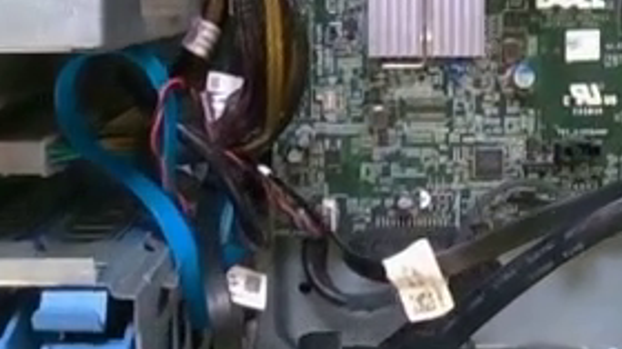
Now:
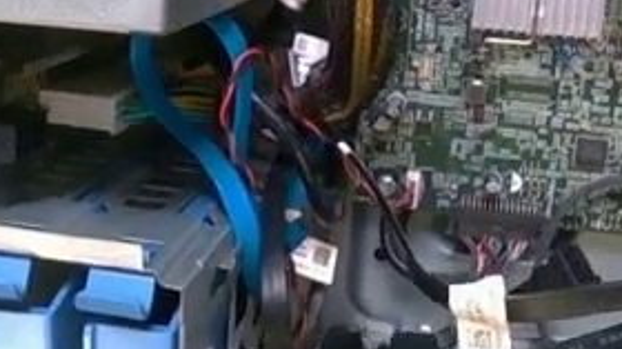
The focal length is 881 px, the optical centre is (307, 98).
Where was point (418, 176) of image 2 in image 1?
[333, 203]
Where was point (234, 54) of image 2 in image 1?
[158, 83]
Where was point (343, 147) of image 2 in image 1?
[264, 170]
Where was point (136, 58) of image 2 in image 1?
[60, 103]
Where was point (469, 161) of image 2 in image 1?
[379, 183]
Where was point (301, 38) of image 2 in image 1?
[213, 77]
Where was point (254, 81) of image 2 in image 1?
[177, 111]
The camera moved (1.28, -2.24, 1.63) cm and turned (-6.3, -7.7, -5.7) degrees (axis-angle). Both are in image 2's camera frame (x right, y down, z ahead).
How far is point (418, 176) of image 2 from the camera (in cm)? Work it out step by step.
Match in image 1: (333, 203)
Lens distortion: small
Without the rotation = (333, 203) rotated by (6.3, 7.7, 5.7) degrees = (446, 114)
Shift in y = 114 − 176 = -62 px
Pixels from centre = 114 − 98 = 16 px
Depth = (focal length × move down − pixels from centre × move ahead) / shift = (881 × (-2.24) − 16 × 1.63) / (-62) = (-1973.44 − 26.08) / (-62) = -1999.52 / (-62) = 32.3 cm
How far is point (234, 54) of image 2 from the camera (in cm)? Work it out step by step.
Match in image 1: (158, 83)
Lens distortion: small
Without the rotation = (158, 83) rotated by (6.3, 7.7, 5.7) degrees = (284, -22)
Shift in y = -22 − 54 = -76 px
Pixels from centre = -22 − 98 = -120 px
Depth = (focal length × move down − pixels from centre × move ahead) / shift = (881 × (-2.24) − (-120) × 1.63) / (-76) = (-1973.44 − (-195.6)) / (-76) = -1777.84 / (-76) = 23.4 cm
